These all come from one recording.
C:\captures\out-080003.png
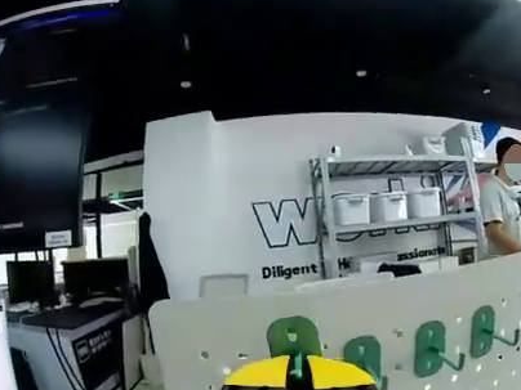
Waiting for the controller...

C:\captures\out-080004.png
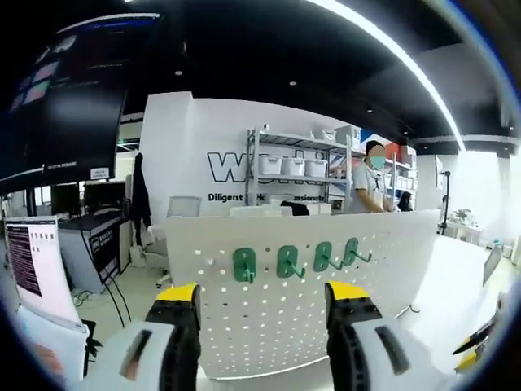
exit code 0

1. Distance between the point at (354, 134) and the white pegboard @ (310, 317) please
Approximately 10.1 feet
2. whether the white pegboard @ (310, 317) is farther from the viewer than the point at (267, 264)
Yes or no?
Yes
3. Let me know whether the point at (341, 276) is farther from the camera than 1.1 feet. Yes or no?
No
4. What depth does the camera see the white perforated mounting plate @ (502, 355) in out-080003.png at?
Approximately 0.4 feet
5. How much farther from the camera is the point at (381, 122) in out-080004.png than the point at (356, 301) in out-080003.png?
8.5 feet
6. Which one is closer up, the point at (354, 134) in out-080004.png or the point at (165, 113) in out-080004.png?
The point at (165, 113) in out-080004.png
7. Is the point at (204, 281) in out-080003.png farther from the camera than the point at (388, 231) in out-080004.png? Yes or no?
Yes
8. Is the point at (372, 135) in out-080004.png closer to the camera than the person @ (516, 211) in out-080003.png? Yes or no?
No
